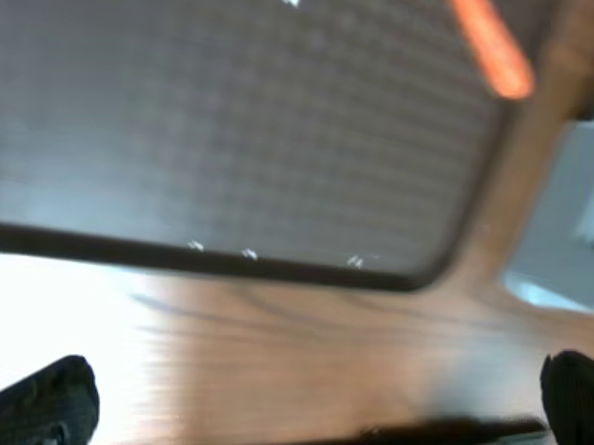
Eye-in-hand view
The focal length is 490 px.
- Which is nearest the camera out of pixel column 559, row 133 and pixel column 335, row 31?
- pixel column 335, row 31
- Please compute the straight-line distance between pixel column 559, row 133 and pixel column 179, row 182.
- 33.9 cm
- Figure out whether pixel column 486, row 424 or pixel column 179, row 182 is nearer the camera.
- pixel column 179, row 182
- Estimate depth: pixel column 517, row 112.
- 39.8 cm
- How far into the scene is pixel column 497, row 302, counting from the camera?
- 48.3 cm
- Tell me if pixel column 402, row 396 is nearer to the camera than 21 cm. (yes/no)
- no
- how far away is pixel column 486, row 424 from pixel column 517, row 112
- 36.6 cm
